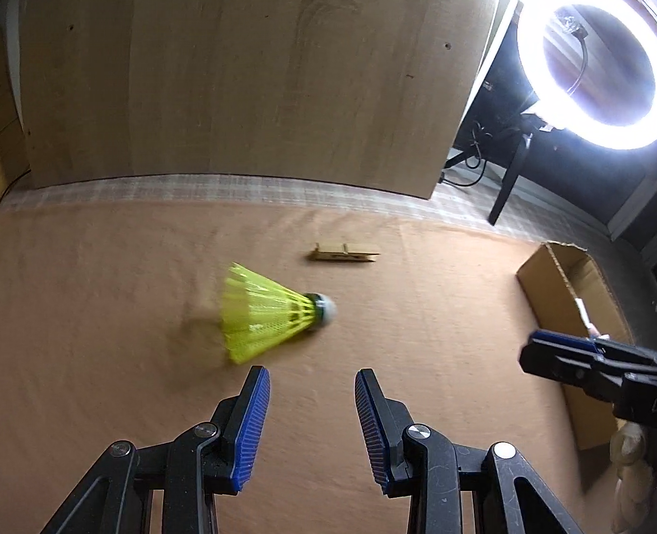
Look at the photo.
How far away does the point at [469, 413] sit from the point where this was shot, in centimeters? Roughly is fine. 20
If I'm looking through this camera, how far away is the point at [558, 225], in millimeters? 520
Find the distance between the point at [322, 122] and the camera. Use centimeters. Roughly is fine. 29
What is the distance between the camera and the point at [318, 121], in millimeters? 293
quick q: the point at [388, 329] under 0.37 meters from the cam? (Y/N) Y
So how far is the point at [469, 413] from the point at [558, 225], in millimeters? 569
